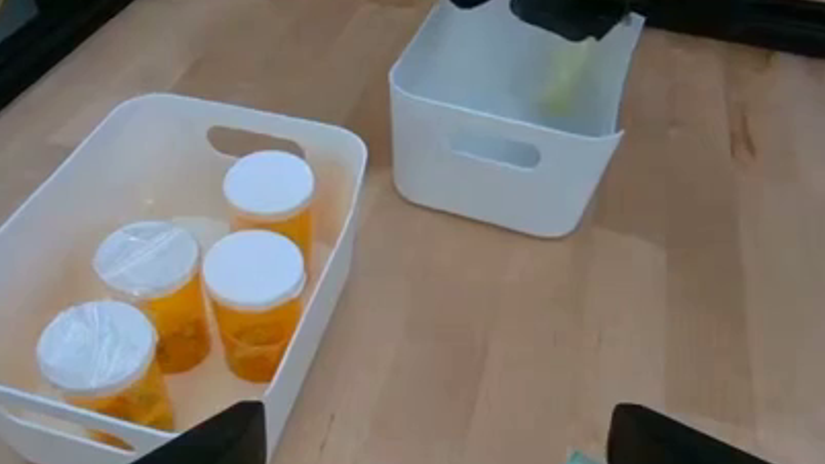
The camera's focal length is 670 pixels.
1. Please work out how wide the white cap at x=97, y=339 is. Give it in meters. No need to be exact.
Just about 0.04 meters.
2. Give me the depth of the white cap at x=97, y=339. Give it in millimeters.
Roughly 263 millimeters from the viewpoint.
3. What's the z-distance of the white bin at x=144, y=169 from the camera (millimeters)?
373 millimeters, roughly.
